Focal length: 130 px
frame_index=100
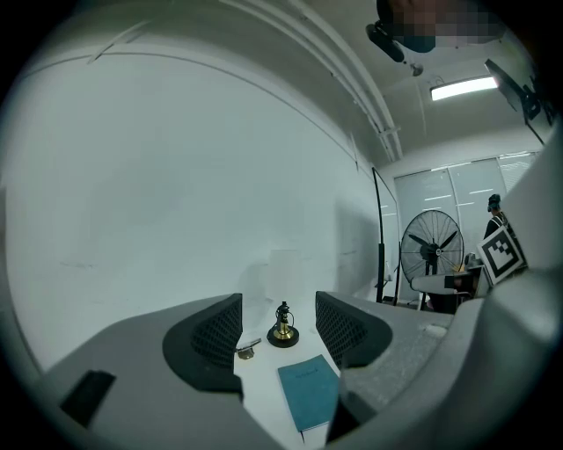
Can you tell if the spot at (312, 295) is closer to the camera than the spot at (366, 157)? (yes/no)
Yes
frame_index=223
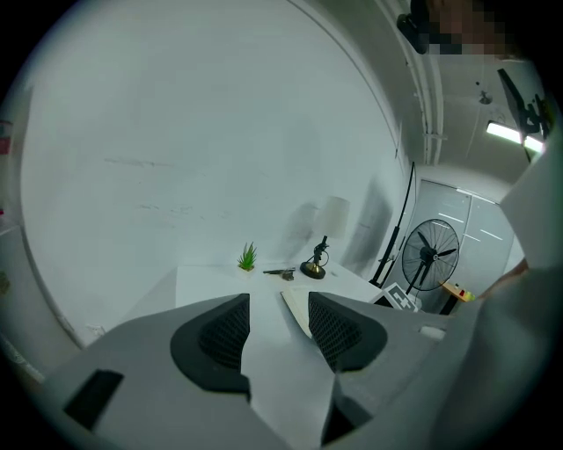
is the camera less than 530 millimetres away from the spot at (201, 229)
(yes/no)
Yes
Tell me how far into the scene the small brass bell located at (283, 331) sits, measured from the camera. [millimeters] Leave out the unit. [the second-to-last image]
448
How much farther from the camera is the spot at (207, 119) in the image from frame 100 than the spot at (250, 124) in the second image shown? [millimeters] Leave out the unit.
86
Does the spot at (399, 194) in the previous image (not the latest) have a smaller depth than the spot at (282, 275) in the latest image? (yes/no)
No
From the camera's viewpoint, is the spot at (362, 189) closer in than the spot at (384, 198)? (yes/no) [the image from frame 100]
No
